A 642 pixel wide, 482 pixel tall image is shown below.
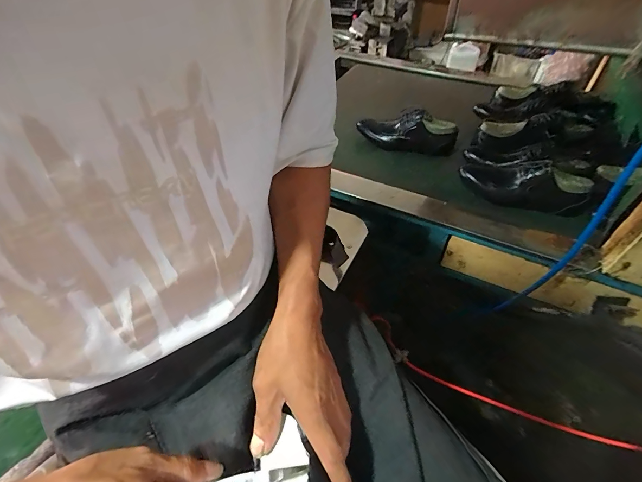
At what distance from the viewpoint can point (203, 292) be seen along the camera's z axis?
11.52 inches

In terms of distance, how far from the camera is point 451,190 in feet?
2.732

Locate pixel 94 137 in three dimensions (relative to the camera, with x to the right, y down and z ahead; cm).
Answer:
(-12.8, -5.8, 18.4)

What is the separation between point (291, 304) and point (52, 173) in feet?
0.704

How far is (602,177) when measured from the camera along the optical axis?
840 mm

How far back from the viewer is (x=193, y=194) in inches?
9.79

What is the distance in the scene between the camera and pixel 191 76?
21.2 cm

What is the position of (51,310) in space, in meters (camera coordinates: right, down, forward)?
(-0.182, 0.047, 0.221)

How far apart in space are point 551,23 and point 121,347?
64.9 centimetres

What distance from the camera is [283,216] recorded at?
0.383m

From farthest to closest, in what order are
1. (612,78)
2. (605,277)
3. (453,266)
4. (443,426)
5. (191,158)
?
(612,78) → (453,266) → (605,277) → (443,426) → (191,158)

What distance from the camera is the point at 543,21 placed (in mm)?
481

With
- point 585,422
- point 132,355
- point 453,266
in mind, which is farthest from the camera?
point 585,422

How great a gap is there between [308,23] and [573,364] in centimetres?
139.6

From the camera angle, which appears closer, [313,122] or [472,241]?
[313,122]

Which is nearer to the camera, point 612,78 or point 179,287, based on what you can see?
point 179,287

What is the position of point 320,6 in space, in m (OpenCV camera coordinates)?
(0.000, -0.185, 0.257)

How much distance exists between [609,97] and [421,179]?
63.0cm

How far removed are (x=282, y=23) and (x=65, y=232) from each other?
204 millimetres

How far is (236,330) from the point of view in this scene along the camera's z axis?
34.7 centimetres

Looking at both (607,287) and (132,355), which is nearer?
(132,355)

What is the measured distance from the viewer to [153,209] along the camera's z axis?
23.2 cm

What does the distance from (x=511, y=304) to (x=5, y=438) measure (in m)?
0.991
